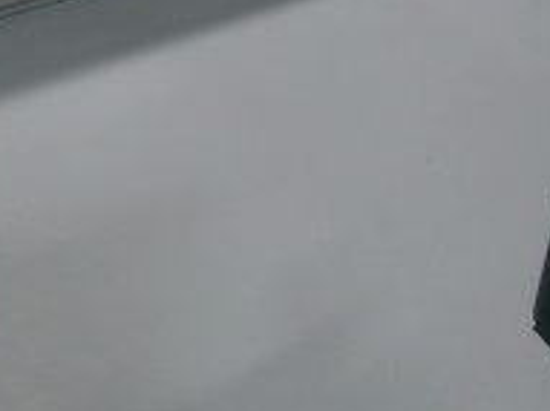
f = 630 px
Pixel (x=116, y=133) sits 207 mm from the camera.
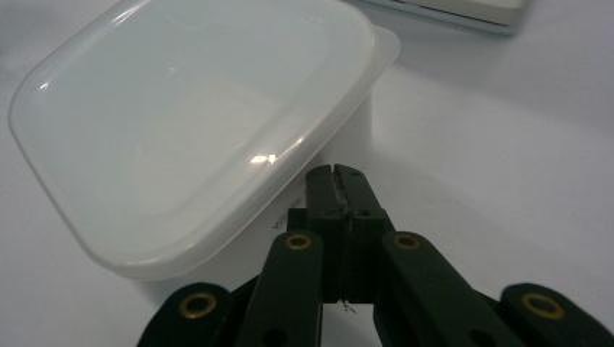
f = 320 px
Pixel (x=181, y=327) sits 50 mm from the camera.
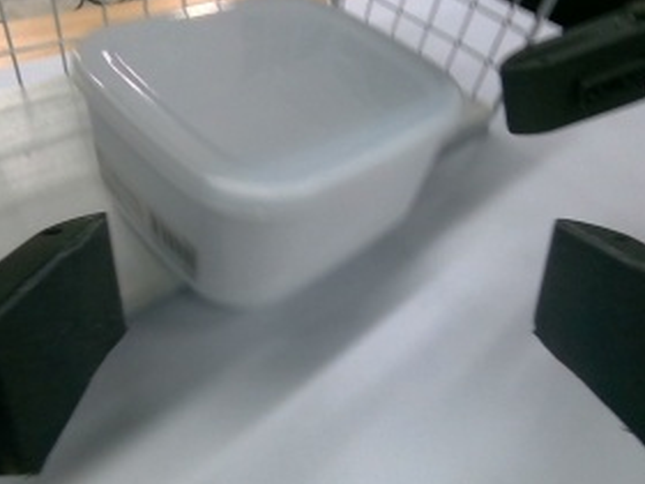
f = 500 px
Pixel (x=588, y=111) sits 160 mm from the camera.
